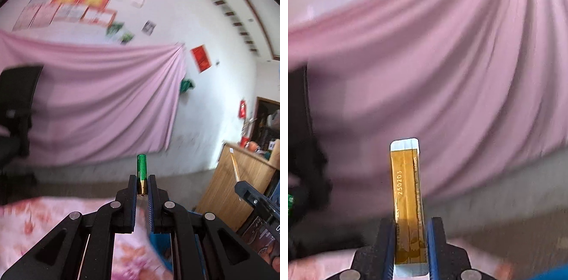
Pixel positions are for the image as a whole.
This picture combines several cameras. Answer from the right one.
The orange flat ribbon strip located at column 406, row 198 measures 1.4 centimeters across.
